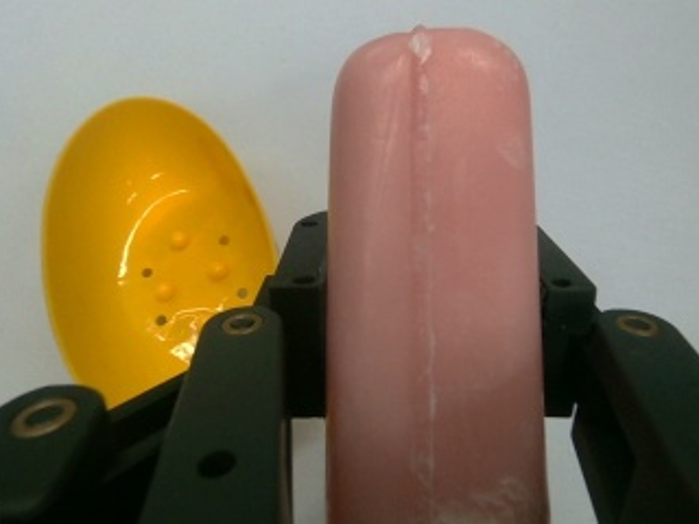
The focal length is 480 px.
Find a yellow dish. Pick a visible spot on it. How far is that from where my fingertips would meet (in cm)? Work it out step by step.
Where the fingertips would meet: pixel (403, 241), depth ≈ 10.8 cm
Yellow dish: pixel (158, 247), depth ≈ 18.7 cm
Ahead = object depth - fingertip depth = 18.7 - 10.8 = 7.9 cm
Right of the fingertips ≈ -9.3 cm
Down from the fingertips ≈ -0.1 cm
Straight-line distance = √(ahead² + right² + down²) = √(7.9² + (-9.3)² + (-0.1)²) = 12.2 cm
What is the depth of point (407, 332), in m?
0.07
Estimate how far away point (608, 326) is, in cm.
7.6
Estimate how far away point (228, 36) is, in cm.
25.2
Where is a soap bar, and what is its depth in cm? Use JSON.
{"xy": [435, 374], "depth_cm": 6.8}
